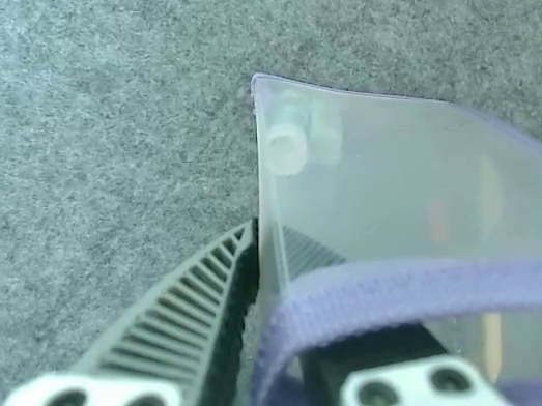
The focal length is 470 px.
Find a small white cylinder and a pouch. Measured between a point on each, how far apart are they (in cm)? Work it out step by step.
Small white cylinder: pixel (286, 143), depth ≈ 25.7 cm
Pouch: pixel (402, 200), depth ≈ 26.9 cm
Difference in the image plane ≈ 7.4 cm
Depth difference = 26.9 - 25.7 = 1.2 cm
Distance = √(difference in the image plane² + depth difference²) = √(7.4² + 1.2²) = 7.5 cm
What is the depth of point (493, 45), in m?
0.313
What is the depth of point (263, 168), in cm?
26.5
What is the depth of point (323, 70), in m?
0.285
